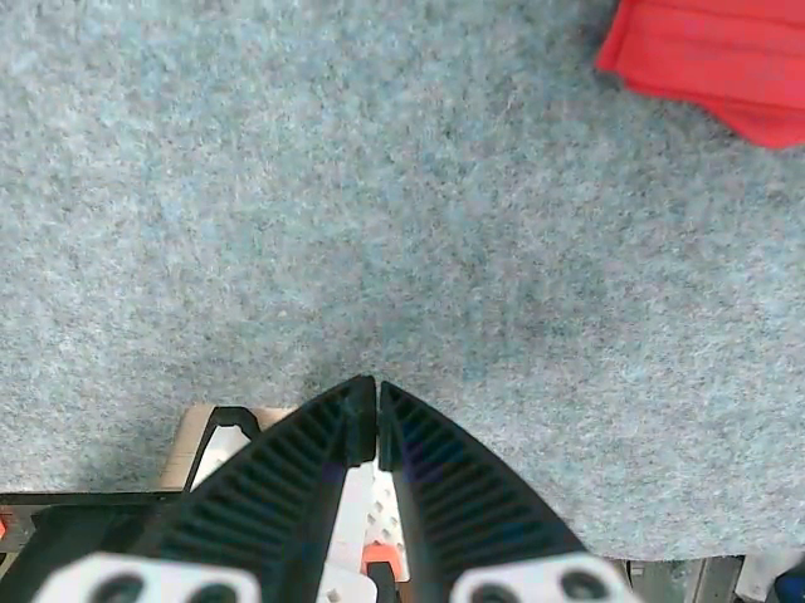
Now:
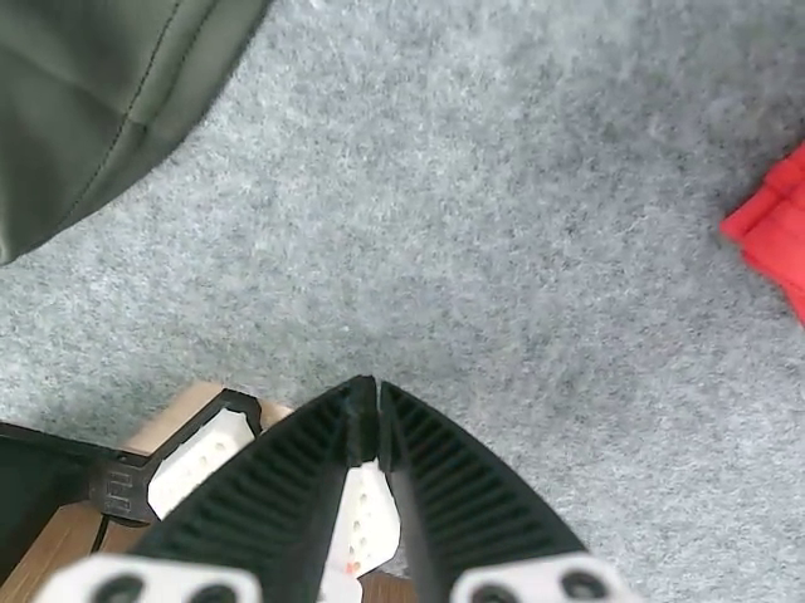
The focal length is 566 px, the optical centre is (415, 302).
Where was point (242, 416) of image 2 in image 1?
[235, 428]
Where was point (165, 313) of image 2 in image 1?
[128, 352]
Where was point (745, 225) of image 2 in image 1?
[612, 49]
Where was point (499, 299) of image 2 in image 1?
[412, 232]
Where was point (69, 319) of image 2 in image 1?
[58, 384]
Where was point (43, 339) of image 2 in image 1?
[48, 409]
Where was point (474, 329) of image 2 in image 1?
[403, 272]
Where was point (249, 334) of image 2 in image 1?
[204, 348]
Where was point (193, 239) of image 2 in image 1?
[115, 274]
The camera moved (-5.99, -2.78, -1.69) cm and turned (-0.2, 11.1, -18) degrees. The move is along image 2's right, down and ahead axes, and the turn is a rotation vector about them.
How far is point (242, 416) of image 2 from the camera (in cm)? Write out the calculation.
Same point in image 1: (235, 428)
Lens distortion: small
With the camera's turn undone = (235, 428) rotated by (0.2, -11.1, 18) degrees = (72, 352)
Parallax in x = 72 - 242 = -170 px
Pixels from centre = 72 - 415 = -343 px
Depth = (focal length * move right - pixels from centre * move ahead) / parallax = (566 * (-5.99) - (-343) * (-1.69)) / (-170) = (-3390.34 - 579.67) / (-170) = -3970.01 / (-170) = 23.4 cm
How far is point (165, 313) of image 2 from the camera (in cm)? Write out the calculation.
Same point in image 1: (128, 352)
Lens distortion: small
With the camera's turn undone = (128, 352) rotated by (0.2, -11.1, 18) degrees = (-27, 235)
Parallax in x = -27 - 165 = -192 px
Pixels from centre = -27 - 415 = -442 px
Depth = (focal length * move right - pixels from centre * move ahead) / parallax = (566 * (-5.99) - (-442) * (-1.69)) / (-192) = (-3390.34 - 746.98) / (-192) = -4137.32 / (-192) = 21.5 cm
